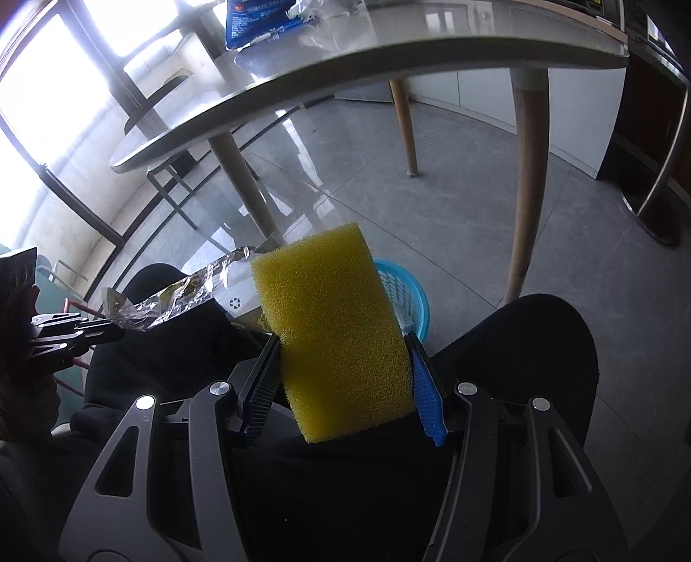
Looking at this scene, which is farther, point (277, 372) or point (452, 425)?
point (277, 372)

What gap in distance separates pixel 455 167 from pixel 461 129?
30.7 cm

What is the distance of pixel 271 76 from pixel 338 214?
38.67 inches

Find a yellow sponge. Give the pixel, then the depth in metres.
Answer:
(332, 328), 0.105 metres

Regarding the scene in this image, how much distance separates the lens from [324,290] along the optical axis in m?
0.111

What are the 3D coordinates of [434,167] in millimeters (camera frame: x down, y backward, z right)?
(-446, -1011, 382)

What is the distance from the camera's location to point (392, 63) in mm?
65

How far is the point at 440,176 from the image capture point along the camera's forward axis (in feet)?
3.205

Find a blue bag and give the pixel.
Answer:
(259, 22)

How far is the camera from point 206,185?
5.159ft

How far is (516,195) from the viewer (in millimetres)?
824

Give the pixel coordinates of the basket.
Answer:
[405, 297]

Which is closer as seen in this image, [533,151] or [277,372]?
[277,372]

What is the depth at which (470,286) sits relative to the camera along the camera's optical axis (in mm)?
738

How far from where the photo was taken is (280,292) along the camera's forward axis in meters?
0.113

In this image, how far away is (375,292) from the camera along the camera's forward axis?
111 millimetres

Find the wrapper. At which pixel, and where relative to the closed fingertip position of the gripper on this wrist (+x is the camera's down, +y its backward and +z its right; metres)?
(181, 294), offset (-0.017, -0.081, -0.149)

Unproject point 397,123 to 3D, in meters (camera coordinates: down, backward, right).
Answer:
(-0.805, -1.246, 0.288)

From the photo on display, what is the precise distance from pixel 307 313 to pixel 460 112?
1.496m

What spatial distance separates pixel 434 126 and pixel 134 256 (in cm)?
213.8

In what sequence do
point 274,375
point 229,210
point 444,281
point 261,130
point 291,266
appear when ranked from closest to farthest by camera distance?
1. point 274,375
2. point 291,266
3. point 444,281
4. point 229,210
5. point 261,130
